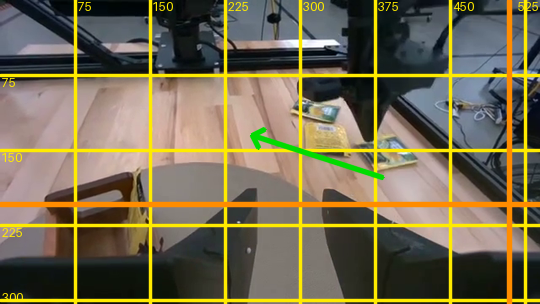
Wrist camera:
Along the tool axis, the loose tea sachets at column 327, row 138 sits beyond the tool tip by 30 centimeters.
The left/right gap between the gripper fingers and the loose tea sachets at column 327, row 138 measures 8 centimeters to the right.
